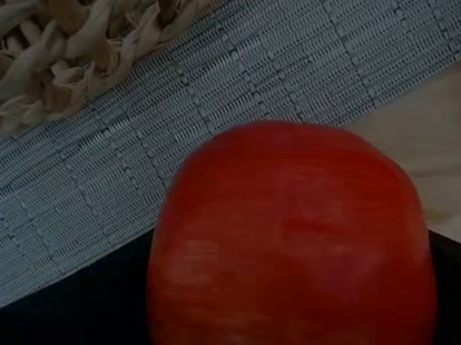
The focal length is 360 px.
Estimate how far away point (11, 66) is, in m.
0.08
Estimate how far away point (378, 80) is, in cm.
13.1
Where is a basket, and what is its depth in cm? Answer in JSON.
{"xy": [21, 41], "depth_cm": 7.5}
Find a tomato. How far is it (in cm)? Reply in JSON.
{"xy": [293, 281], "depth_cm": 6.9}
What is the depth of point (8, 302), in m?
0.15
